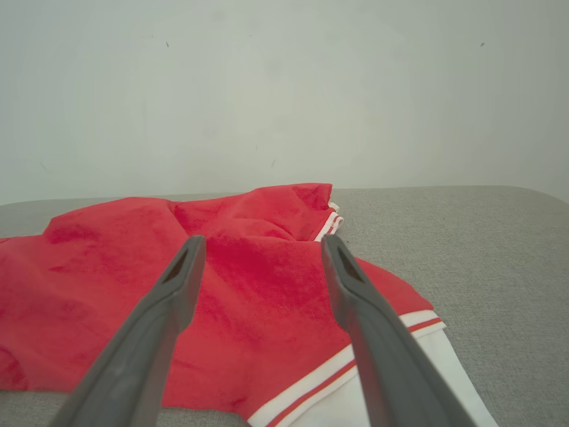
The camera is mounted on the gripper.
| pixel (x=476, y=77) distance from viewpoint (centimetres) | 52 |
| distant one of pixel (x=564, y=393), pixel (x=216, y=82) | pixel (x=216, y=82) |
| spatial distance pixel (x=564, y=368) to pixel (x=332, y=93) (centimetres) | 50 |
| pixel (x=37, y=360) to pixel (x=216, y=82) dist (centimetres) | 51 |
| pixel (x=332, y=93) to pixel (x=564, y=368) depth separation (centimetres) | 36 |
